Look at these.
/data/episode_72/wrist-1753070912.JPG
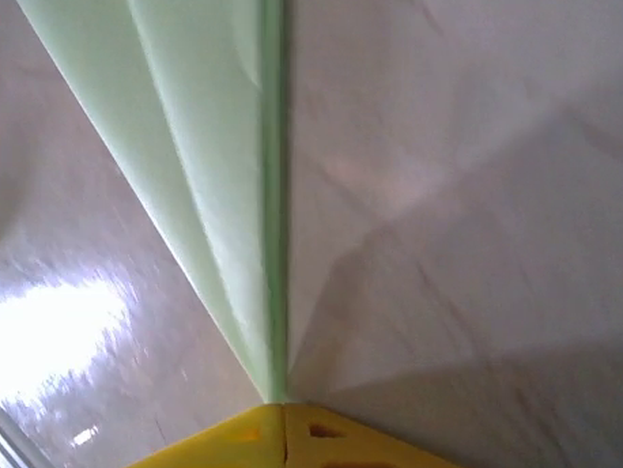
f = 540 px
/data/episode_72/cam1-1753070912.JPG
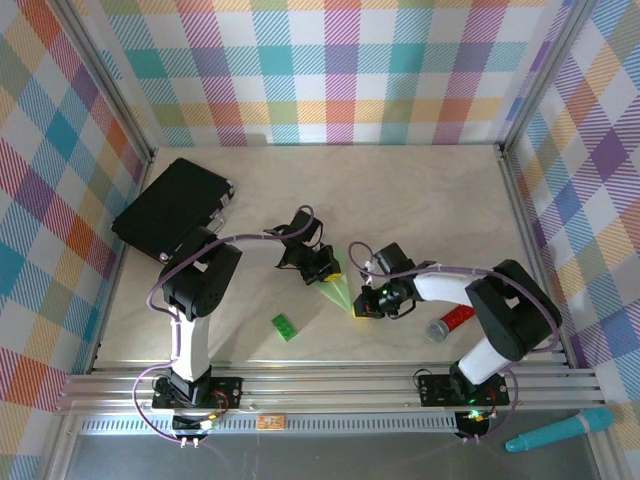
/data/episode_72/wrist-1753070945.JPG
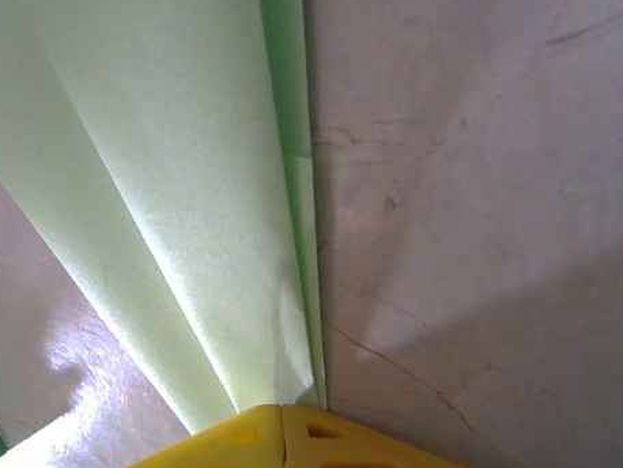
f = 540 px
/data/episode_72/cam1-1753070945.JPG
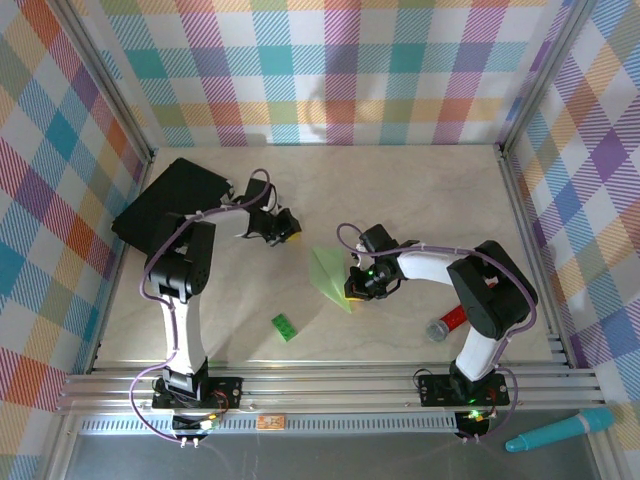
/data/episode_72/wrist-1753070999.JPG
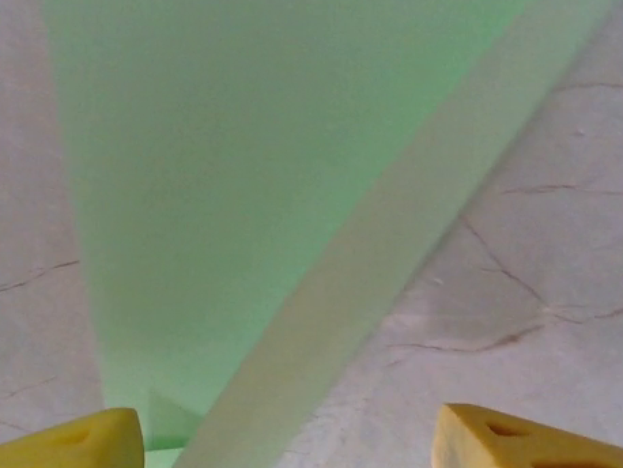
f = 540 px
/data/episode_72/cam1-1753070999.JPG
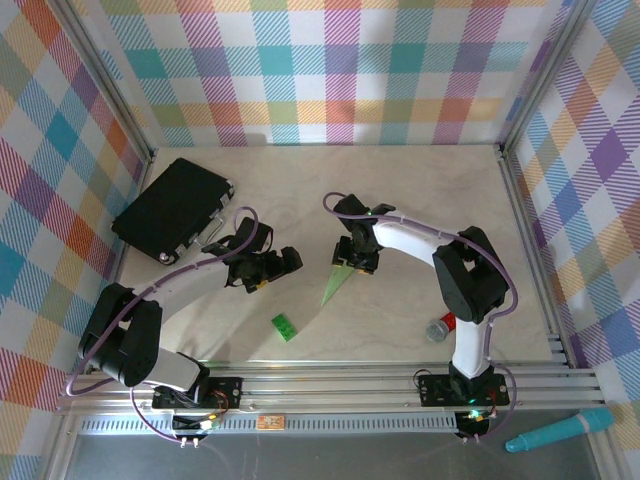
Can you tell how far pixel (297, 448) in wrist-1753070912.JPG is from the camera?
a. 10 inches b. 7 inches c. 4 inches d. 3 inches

d. 3 inches

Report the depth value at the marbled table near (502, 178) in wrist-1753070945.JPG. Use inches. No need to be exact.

2 inches

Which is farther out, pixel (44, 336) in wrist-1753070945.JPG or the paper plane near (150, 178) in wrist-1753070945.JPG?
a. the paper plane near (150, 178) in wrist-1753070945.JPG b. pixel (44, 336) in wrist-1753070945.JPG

b. pixel (44, 336) in wrist-1753070945.JPG

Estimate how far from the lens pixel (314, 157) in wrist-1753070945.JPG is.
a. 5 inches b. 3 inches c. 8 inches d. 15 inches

b. 3 inches

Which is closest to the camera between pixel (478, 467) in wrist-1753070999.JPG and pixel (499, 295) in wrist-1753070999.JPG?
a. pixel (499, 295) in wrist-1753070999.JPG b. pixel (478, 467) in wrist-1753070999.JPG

b. pixel (478, 467) in wrist-1753070999.JPG

